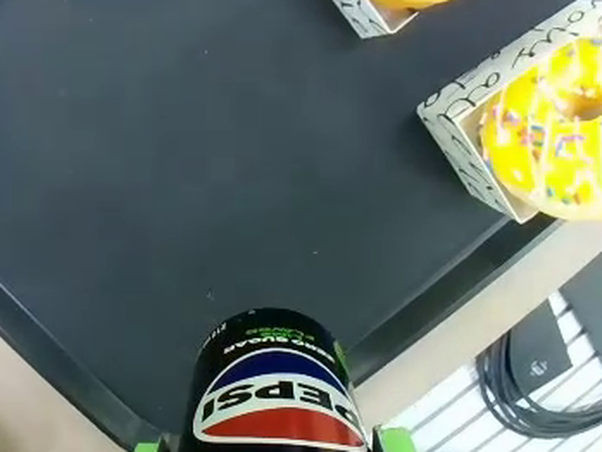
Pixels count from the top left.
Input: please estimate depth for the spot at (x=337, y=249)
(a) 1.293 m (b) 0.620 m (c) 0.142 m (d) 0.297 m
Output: d
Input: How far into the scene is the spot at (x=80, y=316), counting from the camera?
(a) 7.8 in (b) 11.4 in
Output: b
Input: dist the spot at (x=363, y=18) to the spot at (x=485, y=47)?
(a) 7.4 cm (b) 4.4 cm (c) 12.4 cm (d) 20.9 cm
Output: a
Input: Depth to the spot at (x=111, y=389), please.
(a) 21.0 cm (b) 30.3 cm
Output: b
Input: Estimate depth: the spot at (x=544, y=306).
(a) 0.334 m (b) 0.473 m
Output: b
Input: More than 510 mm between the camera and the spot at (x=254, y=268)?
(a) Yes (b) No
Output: b
